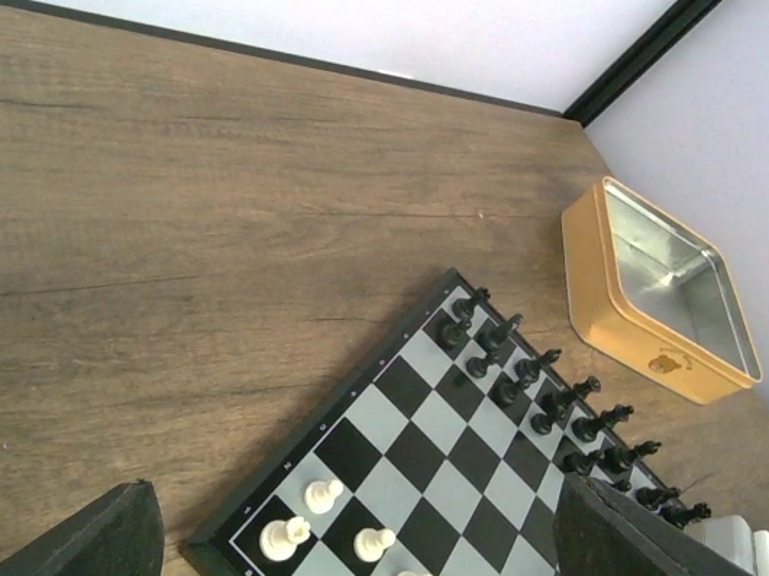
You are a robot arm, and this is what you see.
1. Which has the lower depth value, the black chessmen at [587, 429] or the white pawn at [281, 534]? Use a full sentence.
Of the black chessmen at [587, 429] and the white pawn at [281, 534], the lower depth value goes to the white pawn.
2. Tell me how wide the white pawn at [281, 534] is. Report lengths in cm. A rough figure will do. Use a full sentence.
Edge to edge, the white pawn at [281, 534] spans 2 centimetres.
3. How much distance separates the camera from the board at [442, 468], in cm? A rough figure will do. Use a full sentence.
The board at [442, 468] lies at roughly 34 centimetres from the camera.
